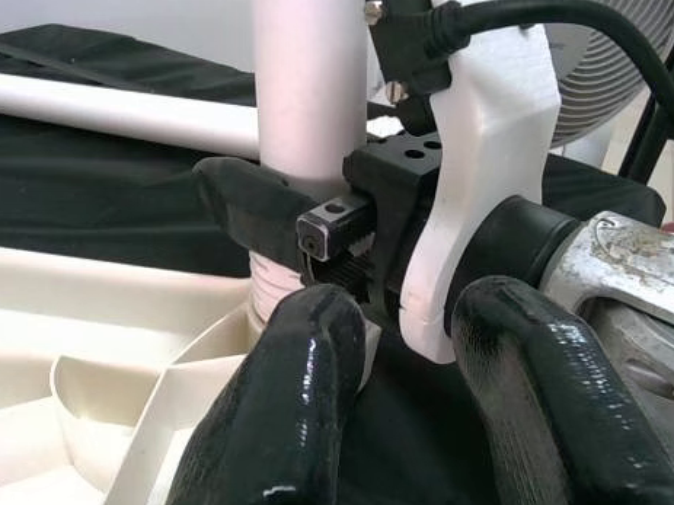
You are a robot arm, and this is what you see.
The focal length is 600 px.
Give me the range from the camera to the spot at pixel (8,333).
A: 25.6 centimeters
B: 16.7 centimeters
A
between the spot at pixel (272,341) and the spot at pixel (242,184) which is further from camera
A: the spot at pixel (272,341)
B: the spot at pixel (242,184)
B
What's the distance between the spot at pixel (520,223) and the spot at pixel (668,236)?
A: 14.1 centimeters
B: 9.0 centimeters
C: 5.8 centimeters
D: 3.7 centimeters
D
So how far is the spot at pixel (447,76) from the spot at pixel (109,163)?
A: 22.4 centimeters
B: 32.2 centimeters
B
